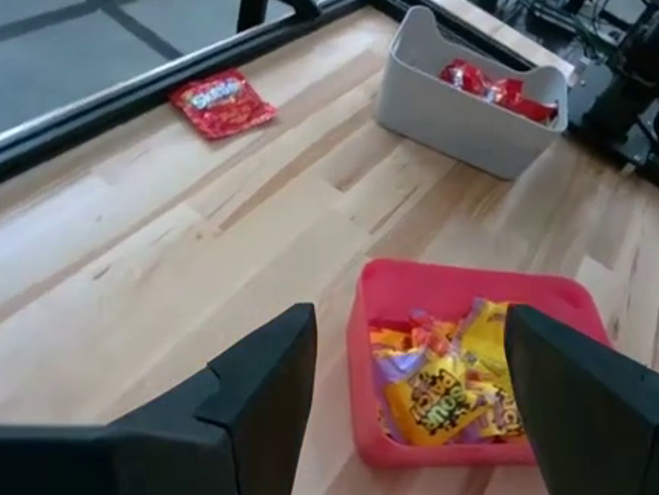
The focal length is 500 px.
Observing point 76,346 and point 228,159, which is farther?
point 228,159

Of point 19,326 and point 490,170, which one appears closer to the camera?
point 19,326

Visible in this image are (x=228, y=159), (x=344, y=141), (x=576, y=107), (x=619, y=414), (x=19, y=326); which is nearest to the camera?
(x=619, y=414)

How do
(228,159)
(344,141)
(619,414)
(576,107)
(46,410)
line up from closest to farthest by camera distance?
(619,414) → (46,410) → (228,159) → (344,141) → (576,107)

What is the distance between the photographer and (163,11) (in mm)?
2056

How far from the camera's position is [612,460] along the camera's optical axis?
66 millimetres

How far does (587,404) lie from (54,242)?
1.238ft

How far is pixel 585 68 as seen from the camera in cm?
69.7

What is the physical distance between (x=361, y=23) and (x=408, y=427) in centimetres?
53.9

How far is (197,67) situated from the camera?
501 mm

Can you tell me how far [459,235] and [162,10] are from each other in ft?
6.617

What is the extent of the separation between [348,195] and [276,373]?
398 mm

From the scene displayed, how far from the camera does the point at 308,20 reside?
1.976 ft

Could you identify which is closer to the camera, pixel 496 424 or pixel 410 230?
pixel 496 424

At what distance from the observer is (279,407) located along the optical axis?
0.245 feet

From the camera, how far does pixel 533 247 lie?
48.2 centimetres

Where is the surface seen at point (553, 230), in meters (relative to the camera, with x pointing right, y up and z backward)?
(0.236, 0.018, -0.505)

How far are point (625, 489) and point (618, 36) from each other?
3.021 metres

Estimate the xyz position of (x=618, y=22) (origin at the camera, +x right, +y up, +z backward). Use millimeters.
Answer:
(1567, 1221, -2553)

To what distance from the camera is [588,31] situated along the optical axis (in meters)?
2.368

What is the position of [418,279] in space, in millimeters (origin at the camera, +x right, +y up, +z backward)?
(64, -23, -356)

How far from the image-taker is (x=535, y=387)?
88 mm

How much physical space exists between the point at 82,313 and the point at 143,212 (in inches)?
3.71
